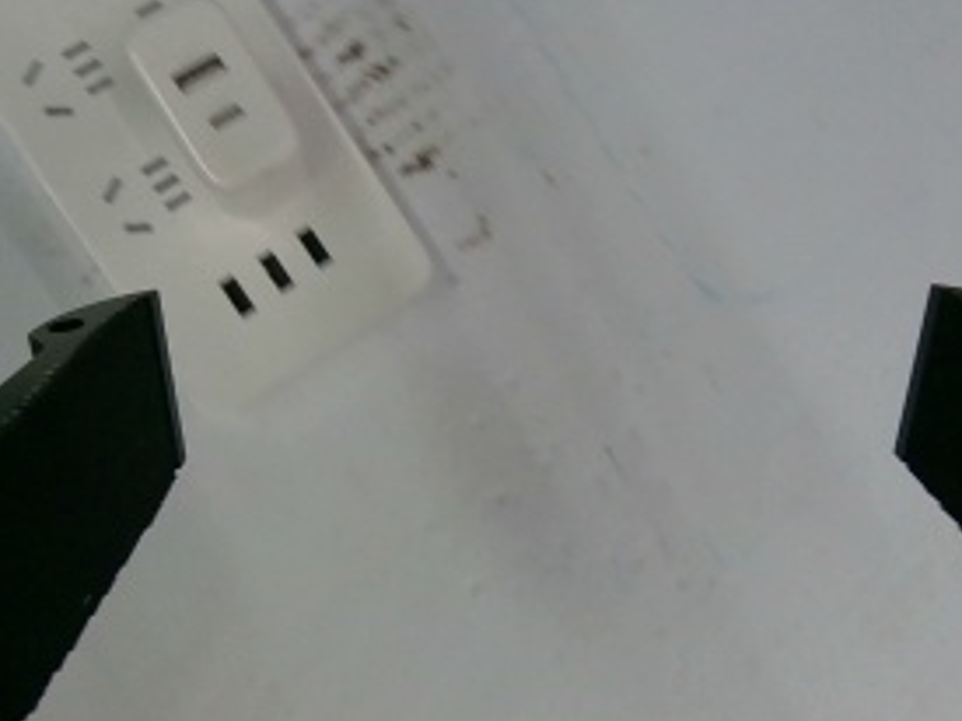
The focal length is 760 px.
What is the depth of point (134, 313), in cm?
9.0
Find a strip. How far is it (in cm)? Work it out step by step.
Pixel: (50, 92)
Edges: (30, 164), (269, 11)
Size in pixels = √((269 − 30)² + (164 − 11)²) = 284 px
Physical size ≈ 8.5 cm
Distance from the camera = focal length × physical size / size in pixels = 760 × 8.5 / 284 = 22.7 cm
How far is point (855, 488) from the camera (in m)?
0.293
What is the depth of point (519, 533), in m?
0.272
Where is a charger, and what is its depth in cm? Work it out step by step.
Pixel: (208, 110)
Edges: (166, 12), (261, 176)
Size in pixels = √((261 − 166)² + (176 − 12)²) = 190 px
Physical size ≈ 5.7 cm
Distance from the camera = focal length × physical size / size in pixels = 760 × 5.7 / 190 = 22.8 cm
